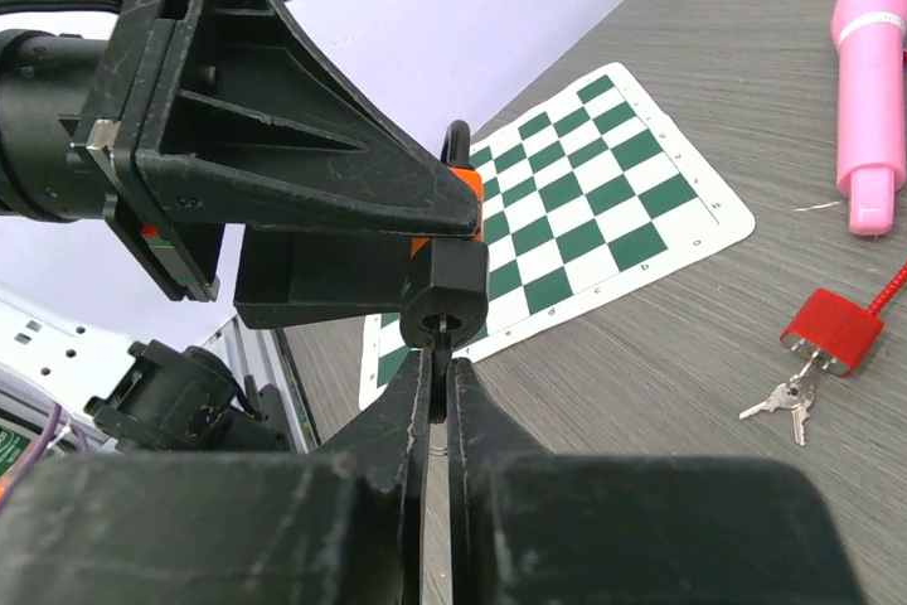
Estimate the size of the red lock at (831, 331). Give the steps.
Actual span ≈ 3.5 cm
Endpoints: (813, 361), (851, 301)
Apparent span = √((851 − 813)² + (361 − 301)²) = 71 px
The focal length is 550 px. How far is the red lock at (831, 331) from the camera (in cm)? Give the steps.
Distance from the camera = focal length × actual span ÷ apparent span = 550 × 3.5 ÷ 71 = 27.1 cm
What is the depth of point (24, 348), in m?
0.363
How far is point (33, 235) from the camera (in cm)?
59.8
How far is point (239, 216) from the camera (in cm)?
13.5
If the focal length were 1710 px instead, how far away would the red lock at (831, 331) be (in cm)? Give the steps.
Distance from the camera = focal length × actual span ÷ apparent span = 1710 × 3.5 ÷ 71 = 84.3 cm
